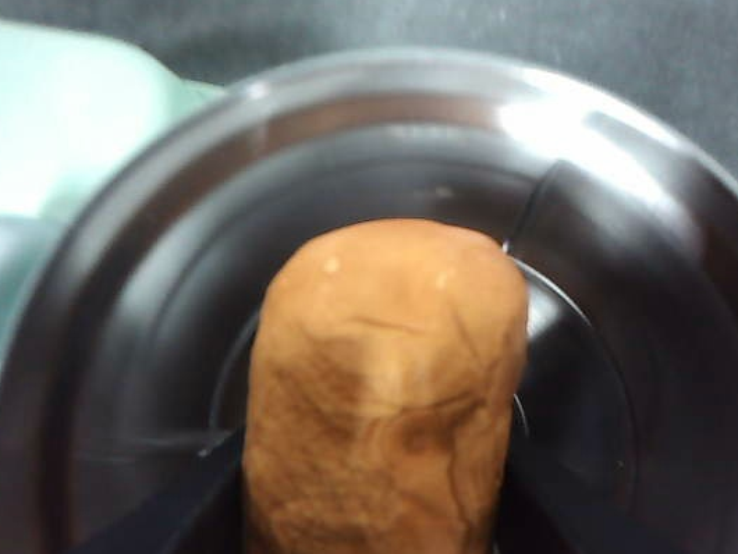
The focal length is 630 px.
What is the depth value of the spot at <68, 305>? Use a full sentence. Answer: Looking through the camera, the spot at <68, 305> is about 0.124 meters away.
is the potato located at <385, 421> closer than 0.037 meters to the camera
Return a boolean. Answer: false
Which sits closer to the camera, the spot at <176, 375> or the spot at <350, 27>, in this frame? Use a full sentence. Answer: Between the spot at <350, 27> and the spot at <176, 375>, the nearer to the camera turns out to be the spot at <176, 375>.
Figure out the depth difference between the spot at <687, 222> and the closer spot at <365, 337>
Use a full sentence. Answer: How much farther the spot at <687, 222> is than the spot at <365, 337> from the camera: 0.022 meters.
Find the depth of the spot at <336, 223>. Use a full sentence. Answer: In camera coordinates, the spot at <336, 223> has a depth of 0.137 meters.
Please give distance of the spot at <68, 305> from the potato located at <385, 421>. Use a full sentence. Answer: The segment joining the spot at <68, 305> and the potato located at <385, 421> has a length of 0.071 meters.
